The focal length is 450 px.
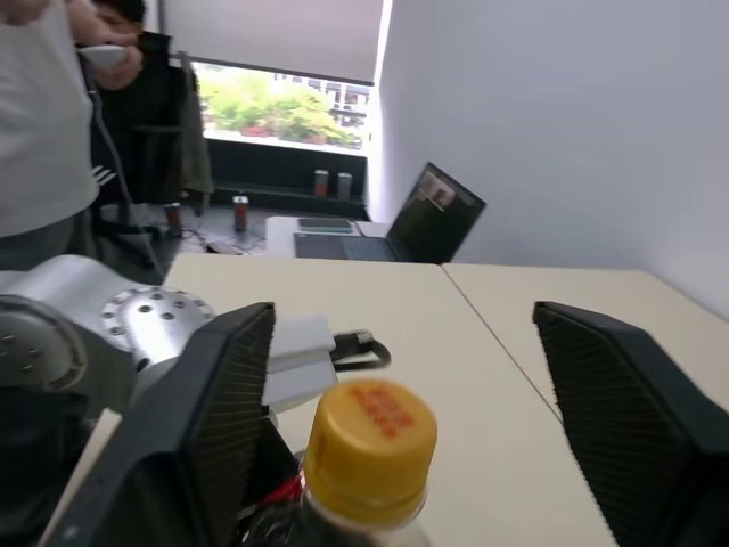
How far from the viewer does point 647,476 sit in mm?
66

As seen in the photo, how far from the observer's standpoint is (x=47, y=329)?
0.199m

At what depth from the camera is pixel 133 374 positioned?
203 millimetres

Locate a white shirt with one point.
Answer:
[40,127]

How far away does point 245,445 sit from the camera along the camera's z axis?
81 millimetres

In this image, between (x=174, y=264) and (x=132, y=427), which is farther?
(x=174, y=264)

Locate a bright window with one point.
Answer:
(286,108)

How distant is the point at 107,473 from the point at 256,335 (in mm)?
38

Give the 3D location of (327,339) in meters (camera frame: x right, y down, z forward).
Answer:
(-0.015, 0.031, 0.219)

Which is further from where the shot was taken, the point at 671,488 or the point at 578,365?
the point at 578,365

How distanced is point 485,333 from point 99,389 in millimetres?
393

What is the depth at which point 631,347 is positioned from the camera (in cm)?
7.3

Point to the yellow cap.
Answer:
(370, 435)

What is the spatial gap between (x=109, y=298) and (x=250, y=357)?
0.171 meters

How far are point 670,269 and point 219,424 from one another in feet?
2.599

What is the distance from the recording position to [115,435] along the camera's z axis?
5.9cm

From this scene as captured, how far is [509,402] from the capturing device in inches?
16.04

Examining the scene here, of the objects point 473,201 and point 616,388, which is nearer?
point 616,388

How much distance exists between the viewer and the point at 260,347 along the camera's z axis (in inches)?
3.62

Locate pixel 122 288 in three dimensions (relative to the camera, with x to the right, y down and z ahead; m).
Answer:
(-0.121, 0.007, 0.229)
